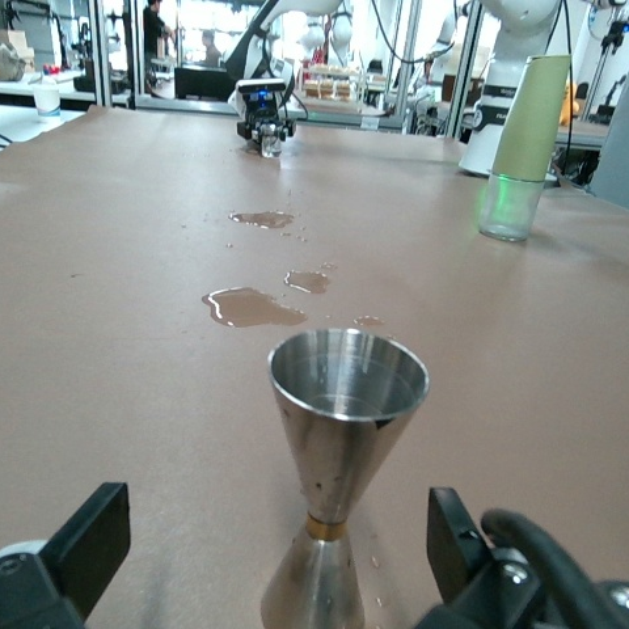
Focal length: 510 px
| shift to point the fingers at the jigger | Right 0.9 in, up 1.6 in |
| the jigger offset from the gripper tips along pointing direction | 0.3 in |
